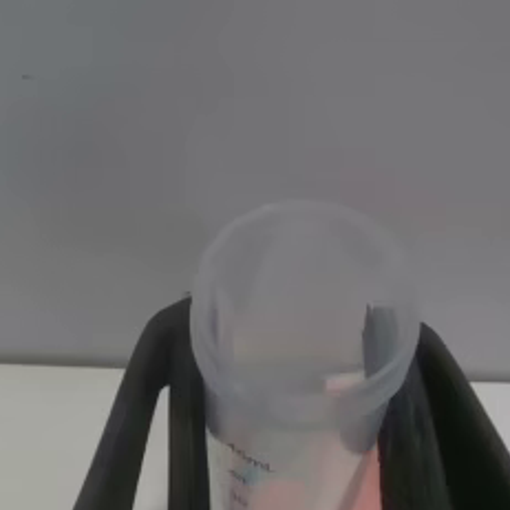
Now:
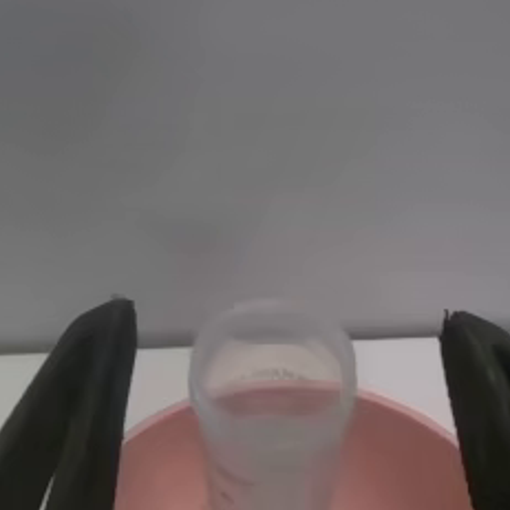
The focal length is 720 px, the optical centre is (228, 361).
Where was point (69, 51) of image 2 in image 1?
[231, 168]
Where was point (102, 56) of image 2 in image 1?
[250, 172]
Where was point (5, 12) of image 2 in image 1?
[199, 144]
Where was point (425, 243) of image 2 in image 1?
[449, 309]
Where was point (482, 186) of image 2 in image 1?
[489, 271]
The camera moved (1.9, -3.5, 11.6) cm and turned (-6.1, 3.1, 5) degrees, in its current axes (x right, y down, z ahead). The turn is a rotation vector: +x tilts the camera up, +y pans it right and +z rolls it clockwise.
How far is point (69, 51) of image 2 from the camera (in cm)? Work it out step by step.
In image 1: (231, 168)
Lens distortion: small
Corrected for the turn = (231, 168) rotated by (6.1, -3.1, -5) degrees = (171, 85)
Shift in x = 171 - 69 = 102 px
Pixels from centre = 171 - 228 = -57 px
Depth = (focal length · move right - pixels from centre · move ahead) / shift = (720 · 1.9 - (-57) · 11.6) / 102 = (1368 - (-661.2)) / 102 = 2029.2 / 102 = 19.9 cm
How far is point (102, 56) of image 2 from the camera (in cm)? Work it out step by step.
In image 1: (250, 172)
Lens distortion: small
Corrected for the turn = (250, 172) rotated by (6.1, -3.1, -5) degrees = (191, 88)
Shift in x = 191 - 102 = 89 px
Pixels from centre = 191 - 228 = -37 px
Depth = (focal length · move right - pixels from centre · move ahead) / shift = (720 · 1.9 - (-37) · 11.6) / 89 = (1368 - (-429.2)) / 89 = 1797.2 / 89 = 20.2 cm
